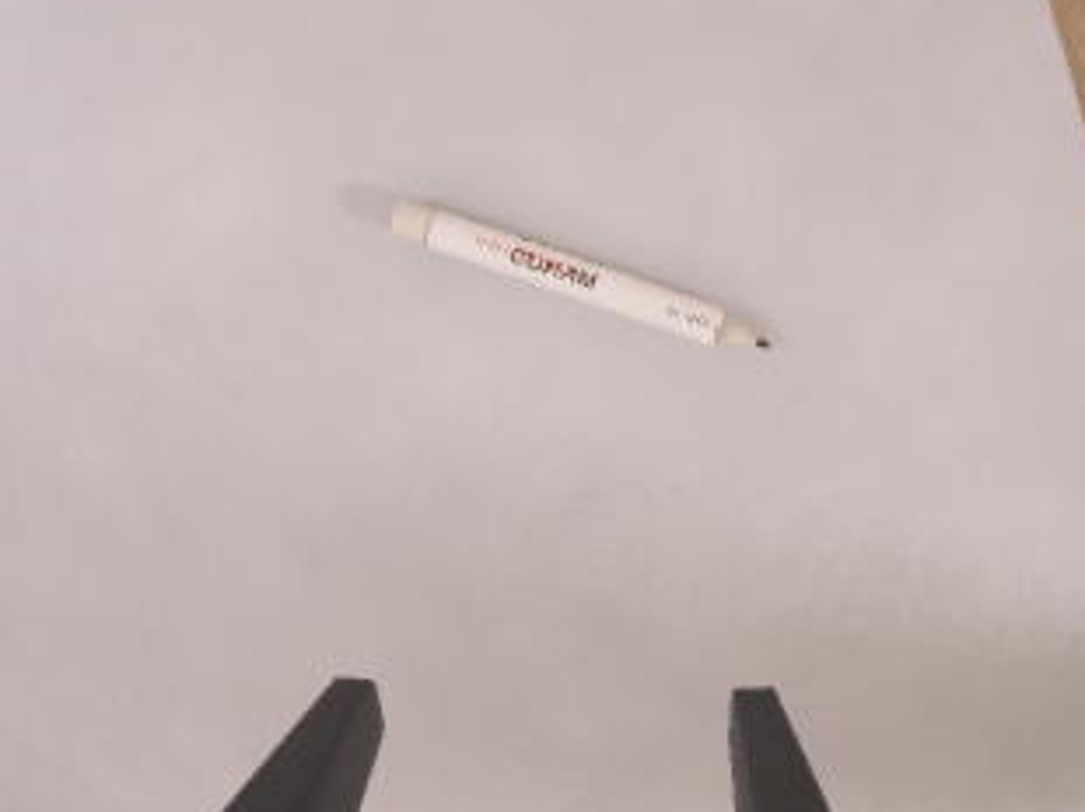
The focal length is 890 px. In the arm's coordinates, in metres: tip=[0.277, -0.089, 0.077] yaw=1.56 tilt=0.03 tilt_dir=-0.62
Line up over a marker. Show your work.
Marker: at (568, 274)
Where the gripper would land: (604, 400)
Offset right in the image ~ -0.008 m
Offset up in the image ~ 0.042 m
Image right, in the arm's axes = (cos(yaw), sin(yaw)) = (cos(1.56), sin(1.56)) = (0.011, 1.000)
Image up, in the arm's axes = (-sin(yaw), cos(yaw)) = (-1.000, 0.011)
Move = offset right * image right + offset up * image up = -0.008 * (0.011, 1.000) + 0.042 * (-1.000, 0.011) = (-0.042, -0.008) m
New position = tip + move = (0.277, -0.089) + (-0.042, -0.008) = (0.235, -0.097) m
Length of the move = sqrt((-0.042)**2 + (-0.008)**2) = 0.043 m
Lined up before the move (within 0.02 m)? 0.043 >= 0.02, so no
